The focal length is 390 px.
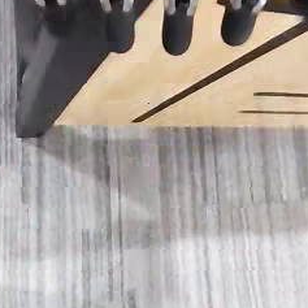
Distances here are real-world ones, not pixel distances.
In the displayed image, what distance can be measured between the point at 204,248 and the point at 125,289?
16.0 cm

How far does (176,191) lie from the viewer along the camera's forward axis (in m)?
0.72

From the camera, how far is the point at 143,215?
0.69 meters

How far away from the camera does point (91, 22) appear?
22.3cm

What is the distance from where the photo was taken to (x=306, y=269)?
786mm

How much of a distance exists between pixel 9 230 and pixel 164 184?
0.875 feet

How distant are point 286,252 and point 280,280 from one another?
0.05 metres

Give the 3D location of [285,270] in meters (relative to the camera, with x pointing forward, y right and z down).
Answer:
(0.770, 0.255, 0.225)

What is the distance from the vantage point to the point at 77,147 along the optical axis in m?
0.66

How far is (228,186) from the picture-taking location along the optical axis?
29.76 inches

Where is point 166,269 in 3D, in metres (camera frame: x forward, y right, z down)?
(0.694, 0.023, 0.200)

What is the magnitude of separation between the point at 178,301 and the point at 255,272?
0.16 metres

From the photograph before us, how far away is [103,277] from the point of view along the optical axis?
0.65 m

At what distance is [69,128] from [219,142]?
0.949 feet

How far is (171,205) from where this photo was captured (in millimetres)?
710

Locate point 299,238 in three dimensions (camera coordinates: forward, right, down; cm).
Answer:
(79.3, 29.2, 16.8)

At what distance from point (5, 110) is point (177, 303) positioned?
1.423 ft

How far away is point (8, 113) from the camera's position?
2.037 ft
